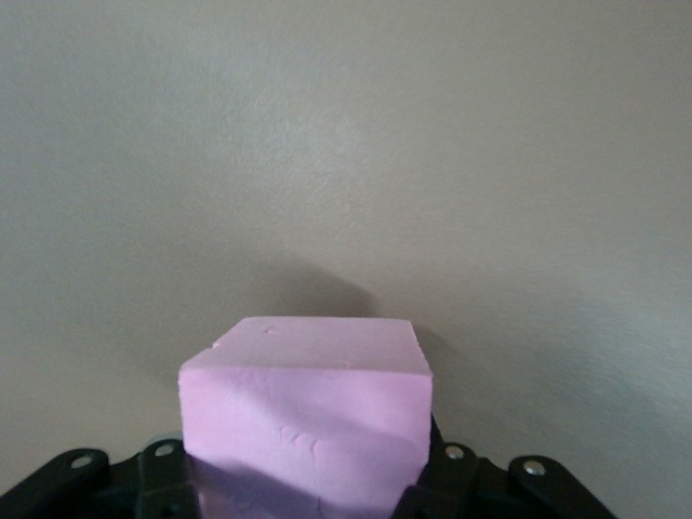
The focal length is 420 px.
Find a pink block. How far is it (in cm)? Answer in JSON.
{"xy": [306, 410], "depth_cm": 10.5}
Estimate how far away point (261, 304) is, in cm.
18.9
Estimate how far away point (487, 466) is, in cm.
11.0
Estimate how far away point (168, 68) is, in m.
0.184
